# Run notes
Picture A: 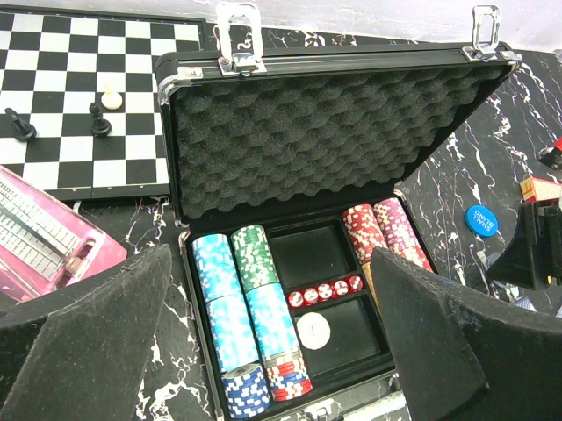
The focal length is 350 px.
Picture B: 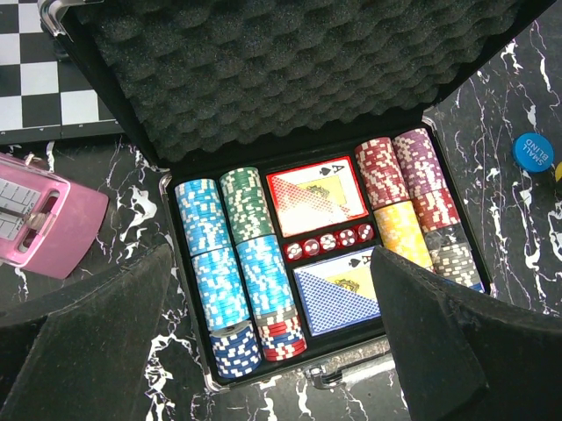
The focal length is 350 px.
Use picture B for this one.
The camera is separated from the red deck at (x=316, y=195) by 35.0 cm.
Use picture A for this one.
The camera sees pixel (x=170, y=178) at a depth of 28.8 cm.
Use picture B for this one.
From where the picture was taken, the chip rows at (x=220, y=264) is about 30.9 cm away.
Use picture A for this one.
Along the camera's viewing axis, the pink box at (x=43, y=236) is 26.6 cm out.
